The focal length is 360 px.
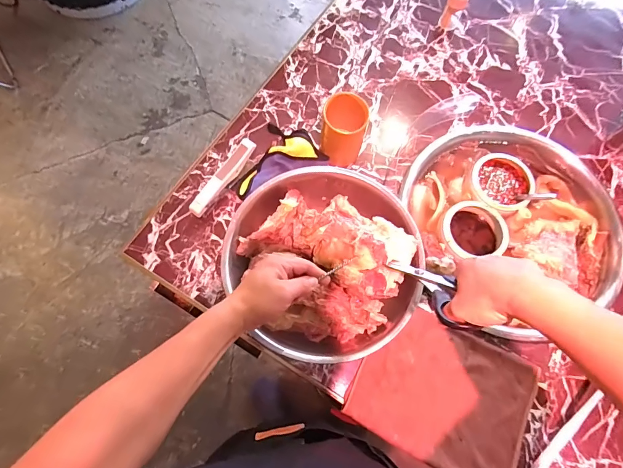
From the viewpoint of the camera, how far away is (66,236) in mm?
1531

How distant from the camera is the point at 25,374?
136.6cm

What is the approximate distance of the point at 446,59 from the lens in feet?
2.76

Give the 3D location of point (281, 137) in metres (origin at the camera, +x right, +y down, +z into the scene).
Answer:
(-0.063, -0.205, 0.759)

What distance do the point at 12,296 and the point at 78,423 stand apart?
57.54 inches

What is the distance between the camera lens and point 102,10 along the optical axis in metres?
1.90

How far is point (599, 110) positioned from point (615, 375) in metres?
0.78

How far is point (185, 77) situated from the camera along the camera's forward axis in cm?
181.3

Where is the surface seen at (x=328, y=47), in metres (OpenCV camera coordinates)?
(0.040, -0.439, 0.845)

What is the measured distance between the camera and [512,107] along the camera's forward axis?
0.80m

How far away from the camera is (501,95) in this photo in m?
0.81

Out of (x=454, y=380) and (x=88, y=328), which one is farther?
(x=88, y=328)

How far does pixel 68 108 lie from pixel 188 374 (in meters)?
1.86

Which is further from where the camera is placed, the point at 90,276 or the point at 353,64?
the point at 90,276

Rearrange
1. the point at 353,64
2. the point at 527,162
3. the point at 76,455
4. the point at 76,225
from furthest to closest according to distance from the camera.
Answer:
the point at 76,225, the point at 353,64, the point at 527,162, the point at 76,455

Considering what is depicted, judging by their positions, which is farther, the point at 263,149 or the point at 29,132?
the point at 29,132

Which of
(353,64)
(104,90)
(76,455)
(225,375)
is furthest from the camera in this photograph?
(104,90)

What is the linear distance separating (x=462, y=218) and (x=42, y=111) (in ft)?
6.35

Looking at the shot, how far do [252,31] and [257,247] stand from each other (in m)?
1.72

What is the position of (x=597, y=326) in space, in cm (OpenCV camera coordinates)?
(22.2, 7.1, 27.9)

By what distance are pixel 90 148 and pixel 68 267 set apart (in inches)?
22.40

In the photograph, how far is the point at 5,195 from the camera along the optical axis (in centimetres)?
156.0

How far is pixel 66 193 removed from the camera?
159.7 cm
